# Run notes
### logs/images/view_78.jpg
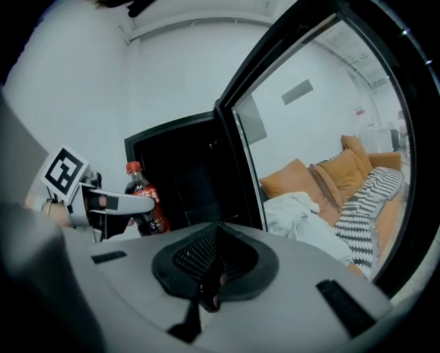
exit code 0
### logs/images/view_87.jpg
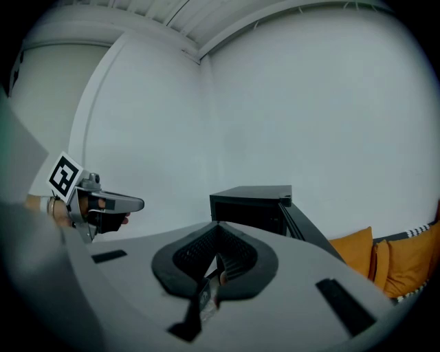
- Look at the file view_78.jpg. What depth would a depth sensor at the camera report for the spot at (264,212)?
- 283 mm.
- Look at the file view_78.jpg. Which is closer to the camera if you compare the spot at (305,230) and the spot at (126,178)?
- The spot at (305,230).
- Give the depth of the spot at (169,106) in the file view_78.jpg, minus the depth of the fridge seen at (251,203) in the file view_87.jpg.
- 191 mm.
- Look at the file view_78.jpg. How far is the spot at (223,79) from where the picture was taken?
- 638 mm.
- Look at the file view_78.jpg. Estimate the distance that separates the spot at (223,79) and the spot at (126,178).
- 989 mm.
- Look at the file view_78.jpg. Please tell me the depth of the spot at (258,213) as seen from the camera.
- 280 mm.
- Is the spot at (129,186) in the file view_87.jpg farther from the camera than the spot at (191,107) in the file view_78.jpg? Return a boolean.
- False
